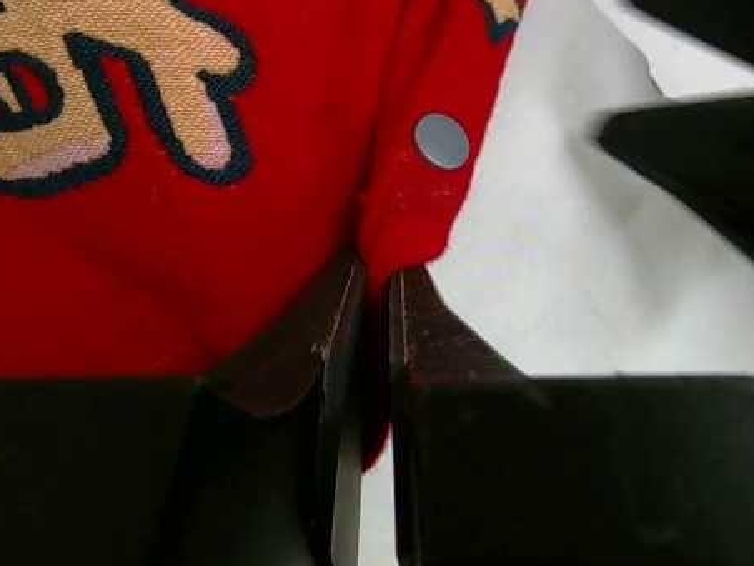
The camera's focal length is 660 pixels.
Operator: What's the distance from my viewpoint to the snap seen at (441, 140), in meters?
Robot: 0.15
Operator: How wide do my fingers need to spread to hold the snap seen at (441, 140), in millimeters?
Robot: 14
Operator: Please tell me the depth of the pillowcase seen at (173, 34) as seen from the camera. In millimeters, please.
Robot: 138
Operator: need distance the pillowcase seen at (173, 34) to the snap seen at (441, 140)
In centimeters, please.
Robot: 6
